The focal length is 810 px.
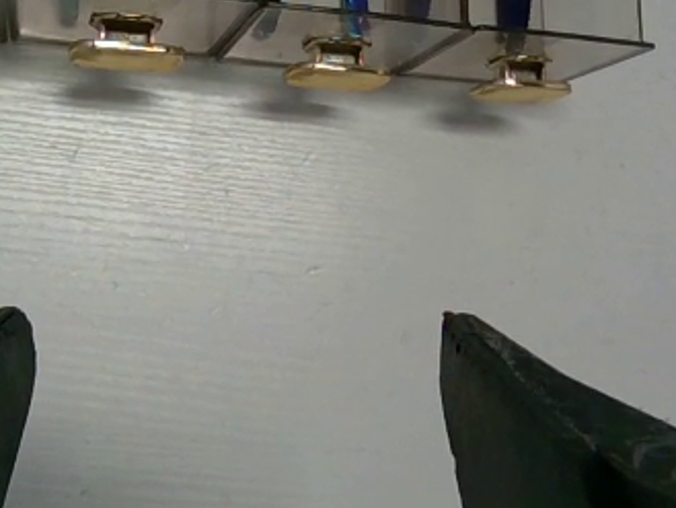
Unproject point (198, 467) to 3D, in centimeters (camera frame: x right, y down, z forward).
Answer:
(-5.5, 8.3, 31.2)

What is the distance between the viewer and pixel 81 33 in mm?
279

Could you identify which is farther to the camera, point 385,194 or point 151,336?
point 385,194

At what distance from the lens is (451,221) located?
359mm

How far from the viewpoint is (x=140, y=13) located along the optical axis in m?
0.265

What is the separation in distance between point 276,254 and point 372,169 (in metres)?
0.056

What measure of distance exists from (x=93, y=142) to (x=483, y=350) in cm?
22.2

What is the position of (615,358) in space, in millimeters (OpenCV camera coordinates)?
(128, 48, 387)

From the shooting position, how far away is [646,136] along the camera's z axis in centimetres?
40.1

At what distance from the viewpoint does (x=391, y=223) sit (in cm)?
34.8

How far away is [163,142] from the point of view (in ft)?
1.027

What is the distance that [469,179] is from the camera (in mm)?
363

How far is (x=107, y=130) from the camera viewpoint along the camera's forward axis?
0.305 meters

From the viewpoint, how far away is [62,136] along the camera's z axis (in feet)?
0.981

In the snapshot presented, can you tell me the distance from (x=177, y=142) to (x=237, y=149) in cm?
2.4

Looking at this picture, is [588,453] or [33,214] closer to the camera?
[588,453]

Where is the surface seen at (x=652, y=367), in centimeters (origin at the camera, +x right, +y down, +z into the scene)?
(14.7, 5.3, 39.4)

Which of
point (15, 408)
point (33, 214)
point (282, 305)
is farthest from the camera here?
point (282, 305)

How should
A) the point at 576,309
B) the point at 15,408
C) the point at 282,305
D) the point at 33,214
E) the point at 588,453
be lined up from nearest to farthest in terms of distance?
the point at 588,453 → the point at 15,408 → the point at 33,214 → the point at 282,305 → the point at 576,309

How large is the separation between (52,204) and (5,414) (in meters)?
0.178

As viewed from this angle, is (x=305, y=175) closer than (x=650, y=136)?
Yes

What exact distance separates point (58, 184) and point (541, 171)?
21.4cm

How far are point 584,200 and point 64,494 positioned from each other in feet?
0.856
